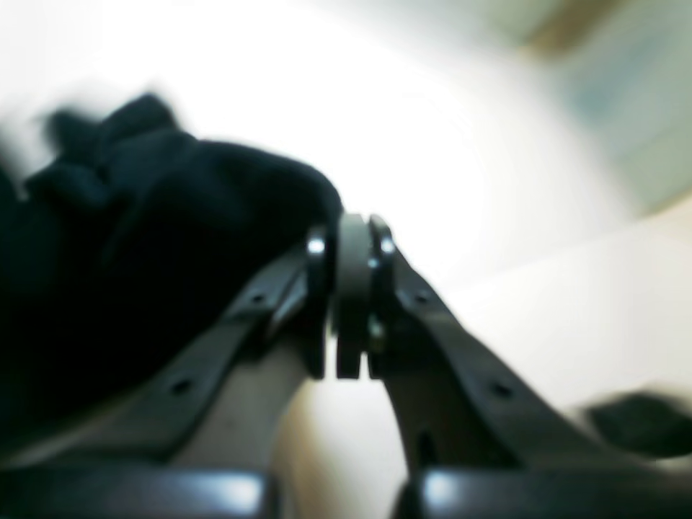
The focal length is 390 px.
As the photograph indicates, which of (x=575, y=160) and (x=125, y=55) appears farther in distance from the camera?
(x=575, y=160)

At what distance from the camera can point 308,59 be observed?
0.431 m

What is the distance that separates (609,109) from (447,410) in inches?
30.98

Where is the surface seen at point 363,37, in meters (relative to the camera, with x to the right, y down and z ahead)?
(0.023, -0.285, 0.504)

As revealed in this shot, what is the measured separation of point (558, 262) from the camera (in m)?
0.453

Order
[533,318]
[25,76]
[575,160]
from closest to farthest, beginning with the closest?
[25,76], [533,318], [575,160]

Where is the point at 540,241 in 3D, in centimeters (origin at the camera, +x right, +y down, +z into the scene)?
(22.6, -2.1, 45.7)

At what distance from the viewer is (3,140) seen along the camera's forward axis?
0.255 m

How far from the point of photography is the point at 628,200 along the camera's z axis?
1.984 feet

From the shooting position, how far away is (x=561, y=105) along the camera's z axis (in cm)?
66.9

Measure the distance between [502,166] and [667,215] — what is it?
13.86 inches

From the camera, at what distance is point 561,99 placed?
2.230 feet

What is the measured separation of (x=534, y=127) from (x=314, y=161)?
1.288 feet

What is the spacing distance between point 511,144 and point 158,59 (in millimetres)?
430

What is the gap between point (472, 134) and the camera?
0.499 m

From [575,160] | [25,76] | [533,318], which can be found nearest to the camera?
[25,76]

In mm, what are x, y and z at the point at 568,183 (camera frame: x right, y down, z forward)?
(309, -106, 547)

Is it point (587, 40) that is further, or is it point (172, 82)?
point (587, 40)

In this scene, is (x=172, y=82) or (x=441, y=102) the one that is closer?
(x=172, y=82)

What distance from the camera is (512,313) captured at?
0.386m

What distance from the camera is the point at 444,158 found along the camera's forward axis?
450mm

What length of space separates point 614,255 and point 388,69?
14.80 inches

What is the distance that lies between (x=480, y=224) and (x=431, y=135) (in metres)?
0.123
